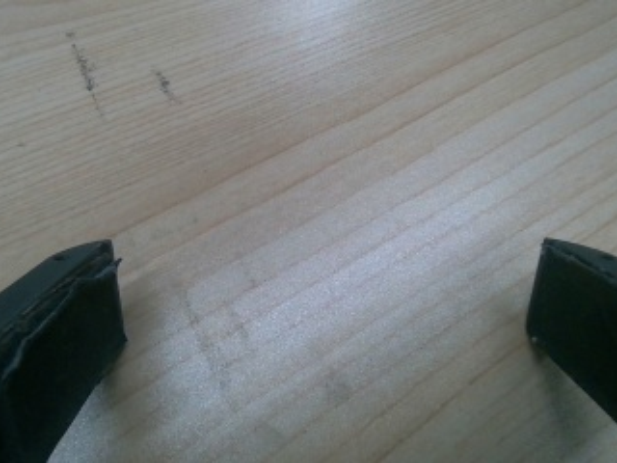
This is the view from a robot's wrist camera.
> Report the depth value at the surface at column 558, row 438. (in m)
0.091m
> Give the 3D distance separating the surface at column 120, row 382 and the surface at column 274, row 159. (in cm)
6.9cm
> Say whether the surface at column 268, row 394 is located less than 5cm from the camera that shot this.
no
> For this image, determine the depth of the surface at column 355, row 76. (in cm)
13.4cm
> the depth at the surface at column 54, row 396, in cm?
6.4cm
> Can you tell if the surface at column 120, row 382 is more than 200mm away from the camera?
no
